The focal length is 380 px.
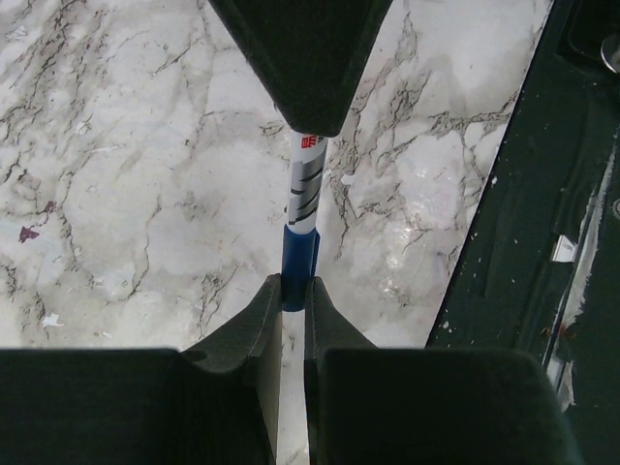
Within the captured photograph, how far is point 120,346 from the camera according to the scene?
184 mm

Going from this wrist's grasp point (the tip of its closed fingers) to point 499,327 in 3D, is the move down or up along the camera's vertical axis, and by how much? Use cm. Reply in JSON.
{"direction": "down", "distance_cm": 3.0}

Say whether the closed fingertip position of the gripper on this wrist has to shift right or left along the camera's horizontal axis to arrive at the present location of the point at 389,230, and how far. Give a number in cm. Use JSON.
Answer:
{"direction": "right", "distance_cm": 4.8}

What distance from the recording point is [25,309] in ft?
0.603

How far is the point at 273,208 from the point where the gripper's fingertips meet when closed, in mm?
65

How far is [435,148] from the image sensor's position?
0.713 ft

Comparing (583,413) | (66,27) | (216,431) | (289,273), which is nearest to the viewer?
(216,431)

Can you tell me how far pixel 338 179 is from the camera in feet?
0.686

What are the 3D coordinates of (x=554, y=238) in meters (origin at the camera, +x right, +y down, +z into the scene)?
(0.137, 0.001, 0.213)

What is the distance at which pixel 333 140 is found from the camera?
0.699ft

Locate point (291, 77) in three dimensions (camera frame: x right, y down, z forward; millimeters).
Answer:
(-5, -34, 80)

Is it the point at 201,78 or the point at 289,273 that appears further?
the point at 201,78

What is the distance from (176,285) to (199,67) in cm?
12.3

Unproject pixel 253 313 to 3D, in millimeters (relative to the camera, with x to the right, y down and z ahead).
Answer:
(-16, 21, 103)

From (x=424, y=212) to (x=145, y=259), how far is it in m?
0.150

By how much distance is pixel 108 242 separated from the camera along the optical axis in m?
0.193

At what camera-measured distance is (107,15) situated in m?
0.216

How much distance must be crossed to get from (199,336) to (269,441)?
0.127m

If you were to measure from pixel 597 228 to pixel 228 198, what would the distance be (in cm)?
20.8

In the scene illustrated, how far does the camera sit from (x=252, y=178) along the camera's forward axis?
8.08 inches

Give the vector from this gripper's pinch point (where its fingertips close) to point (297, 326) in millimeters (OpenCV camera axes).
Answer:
(-1, 27, 44)

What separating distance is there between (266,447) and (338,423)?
0.048 meters

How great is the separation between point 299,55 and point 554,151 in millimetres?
207

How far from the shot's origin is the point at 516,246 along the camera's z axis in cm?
21.1

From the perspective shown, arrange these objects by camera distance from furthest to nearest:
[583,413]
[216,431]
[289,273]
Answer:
[583,413], [289,273], [216,431]

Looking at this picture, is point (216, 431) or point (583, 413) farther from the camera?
point (583, 413)

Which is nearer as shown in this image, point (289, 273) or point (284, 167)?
point (289, 273)
